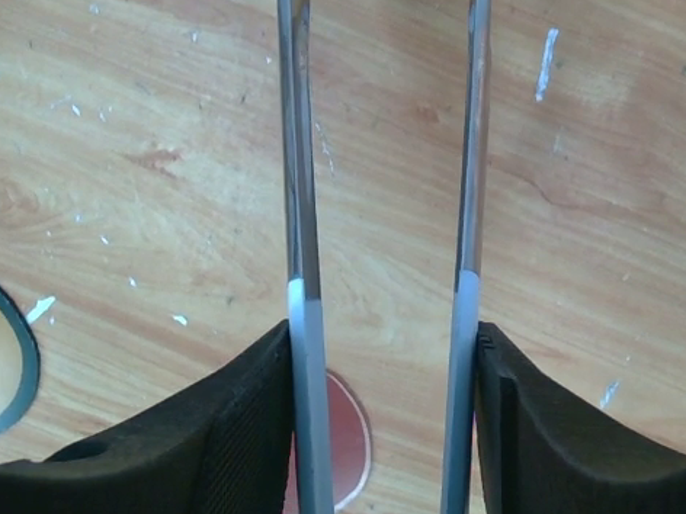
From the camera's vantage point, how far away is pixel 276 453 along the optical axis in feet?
0.398

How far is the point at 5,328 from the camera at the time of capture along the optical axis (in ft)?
0.992

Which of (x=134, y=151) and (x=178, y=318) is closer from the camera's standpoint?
(x=134, y=151)

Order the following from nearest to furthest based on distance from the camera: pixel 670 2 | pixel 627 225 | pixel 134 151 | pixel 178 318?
pixel 670 2
pixel 627 225
pixel 134 151
pixel 178 318

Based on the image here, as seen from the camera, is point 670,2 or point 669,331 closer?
point 670,2

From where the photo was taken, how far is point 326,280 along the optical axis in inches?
10.54

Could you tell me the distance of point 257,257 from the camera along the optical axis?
270 millimetres

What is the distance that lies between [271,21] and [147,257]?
0.113 metres

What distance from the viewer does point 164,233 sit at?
274 mm

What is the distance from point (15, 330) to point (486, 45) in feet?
0.792

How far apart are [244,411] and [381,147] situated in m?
0.163

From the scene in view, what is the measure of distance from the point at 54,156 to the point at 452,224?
166 millimetres

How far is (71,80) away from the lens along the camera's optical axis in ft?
0.849

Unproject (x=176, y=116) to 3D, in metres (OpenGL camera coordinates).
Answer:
(-0.065, 0.056, -0.256)

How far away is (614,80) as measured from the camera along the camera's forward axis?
221mm

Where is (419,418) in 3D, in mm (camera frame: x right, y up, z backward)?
(35, -74, -282)

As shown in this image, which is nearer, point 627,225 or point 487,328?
point 487,328

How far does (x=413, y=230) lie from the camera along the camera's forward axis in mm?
254

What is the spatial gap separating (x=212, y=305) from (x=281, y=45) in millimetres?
115

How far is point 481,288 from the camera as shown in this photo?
0.257m

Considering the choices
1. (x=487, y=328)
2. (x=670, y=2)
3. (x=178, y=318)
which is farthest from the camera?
(x=178, y=318)

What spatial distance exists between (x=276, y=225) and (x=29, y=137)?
107 millimetres

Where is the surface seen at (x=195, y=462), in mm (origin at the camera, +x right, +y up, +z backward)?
(-18, -25, -79)
